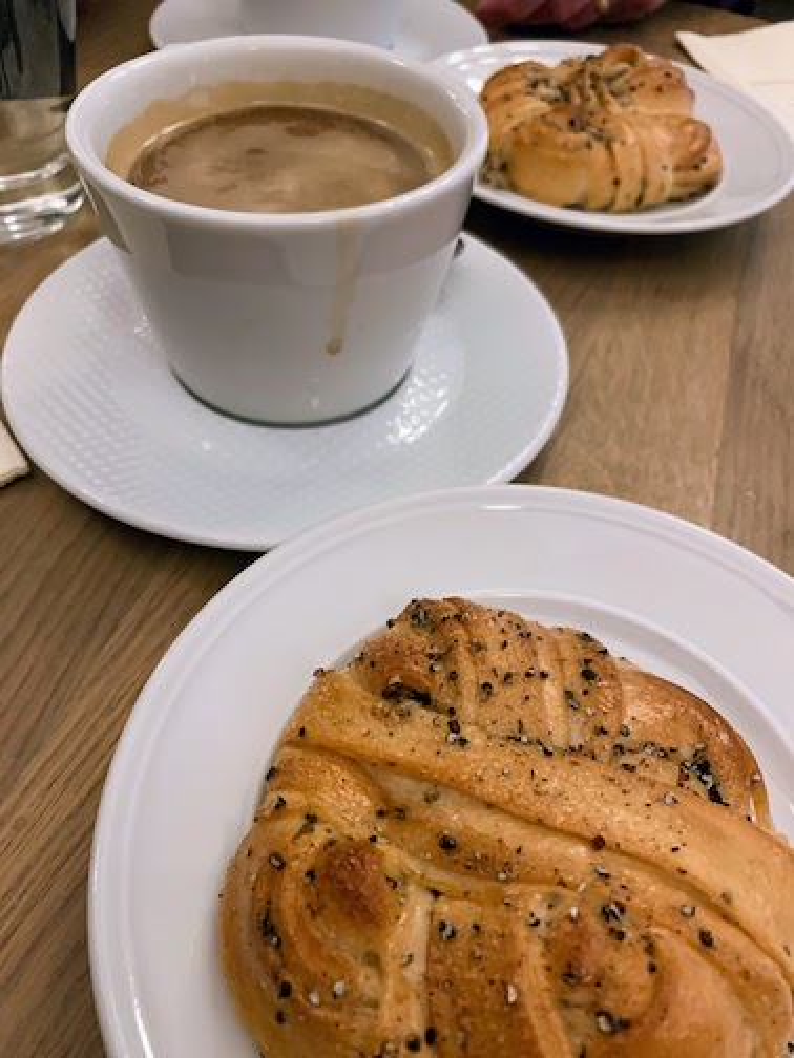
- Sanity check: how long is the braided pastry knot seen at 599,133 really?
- 4 inches
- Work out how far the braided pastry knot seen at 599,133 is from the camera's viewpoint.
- 27 inches
